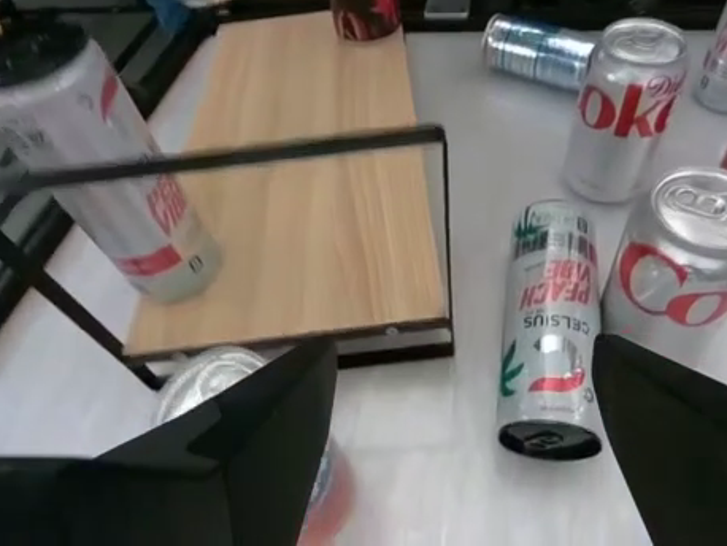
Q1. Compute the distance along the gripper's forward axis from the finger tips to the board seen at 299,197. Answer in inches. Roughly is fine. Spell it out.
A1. Eleven inches

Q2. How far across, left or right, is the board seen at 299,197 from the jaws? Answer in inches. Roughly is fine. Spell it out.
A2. Four inches left

